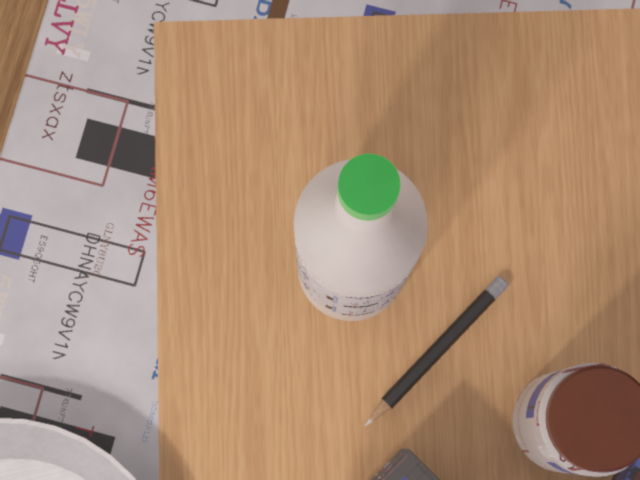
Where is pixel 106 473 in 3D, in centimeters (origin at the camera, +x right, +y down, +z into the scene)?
(-14.3, 15.6, 86.6)

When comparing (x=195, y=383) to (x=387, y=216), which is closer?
(x=387, y=216)

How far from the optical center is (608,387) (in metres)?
0.77

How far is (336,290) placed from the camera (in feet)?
2.45

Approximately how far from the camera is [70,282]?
35.99 inches

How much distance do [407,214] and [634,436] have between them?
20.3 cm

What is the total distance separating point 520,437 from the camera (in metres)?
0.87

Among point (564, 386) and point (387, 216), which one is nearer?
point (387, 216)

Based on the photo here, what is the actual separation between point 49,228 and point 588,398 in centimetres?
39.6

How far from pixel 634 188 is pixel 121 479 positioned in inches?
16.25

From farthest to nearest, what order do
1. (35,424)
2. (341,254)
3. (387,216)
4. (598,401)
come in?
(35,424), (598,401), (341,254), (387,216)

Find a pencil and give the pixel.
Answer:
(439,347)

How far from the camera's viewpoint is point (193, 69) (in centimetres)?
93.8

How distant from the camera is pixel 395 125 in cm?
93.2

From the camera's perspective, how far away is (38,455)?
2.903 feet

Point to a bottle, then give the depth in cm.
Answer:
[358,236], 67.8 cm

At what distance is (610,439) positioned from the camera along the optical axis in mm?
768

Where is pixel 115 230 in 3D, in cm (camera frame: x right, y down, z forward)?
(-14.5, -0.7, 92.0)

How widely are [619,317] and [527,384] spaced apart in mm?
81
